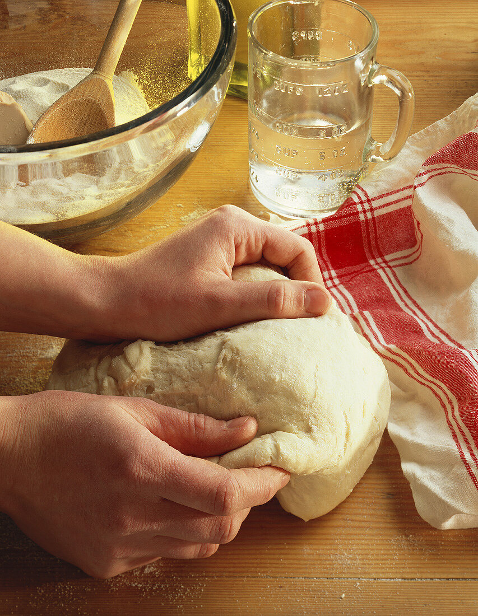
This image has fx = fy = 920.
Input: Determine the physical width of the water in measuring cup. A rough figure will do. Reply in plain English.
Output: roughly 81 mm
Input: Width of the pizza dough please. A rough figure will do. Reply in plain English.
Output: Close to 120 mm.
Input: Which of these is closer to the viewer: the water in measuring cup or the pizza dough? Reply in plain English.
Output: The pizza dough is nearer the lens.
Input: Can u tell how long the pizza dough is
A rough figure will do. Reply in plain English.
Output: Roughly 203 mm.
Input: Checking: how far is the measuring cup handle at pixel 403,111 from my camera right now? A rough figure will do. Reply in plain English.
Output: Its depth is about 698 mm.
